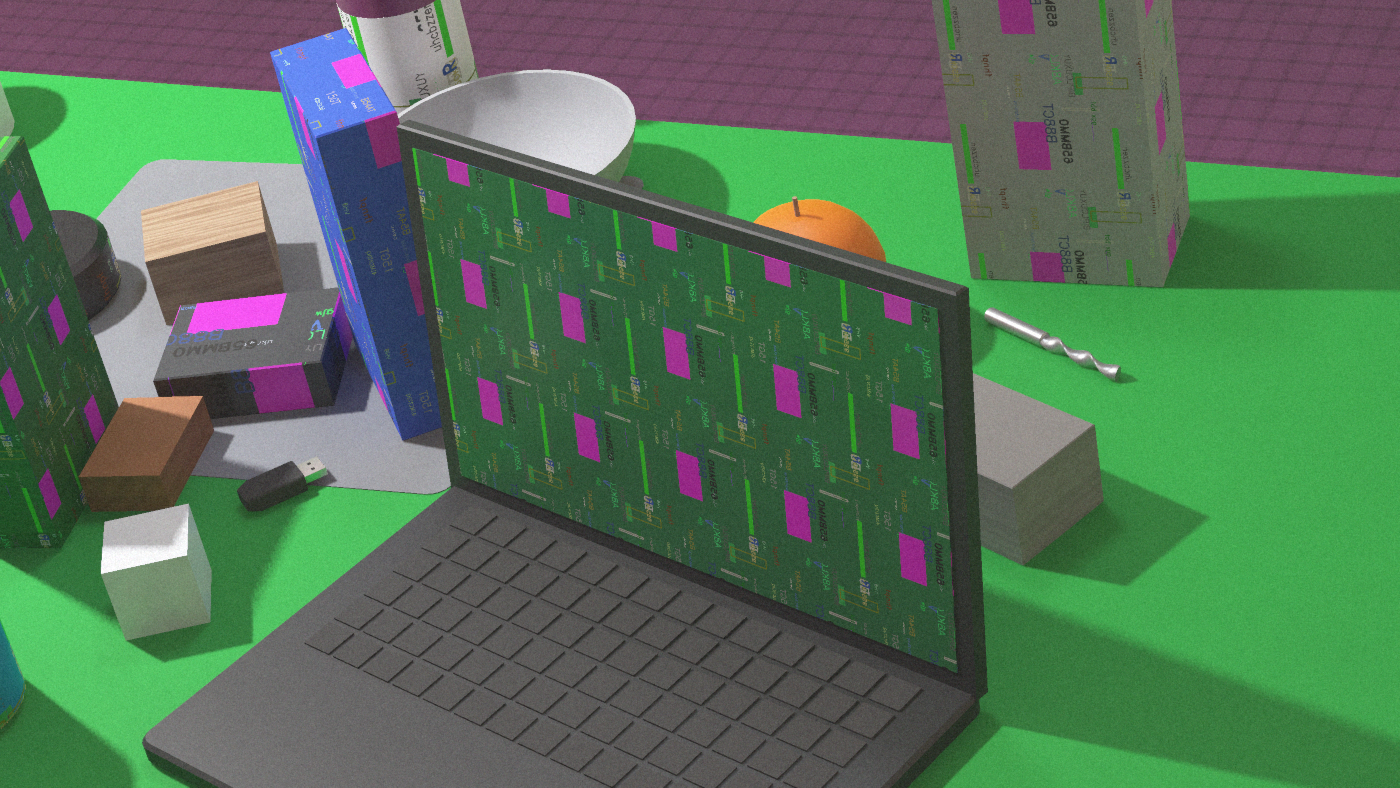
How far from the camera would you say point <1185, 76> is?
(a) 1.75 metres
(b) 3.19 metres
(c) 5.83 metres
(d) 10.63 metres
Answer: (b) 3.19 metres
What's the depth of point <963, 528> in this frame?
(a) 0.53 metres
(b) 1.16 metres
Answer: (b) 1.16 metres
Along the viewing direction, how far away is the block seen at <211, 249>?
(a) 1.55 metres
(b) 2.88 metres
Answer: (a) 1.55 metres
Does the box seen at <363, 216> sit beyond the 0.88 metres mark from the camera?
(a) Yes
(b) No
Answer: (a) Yes
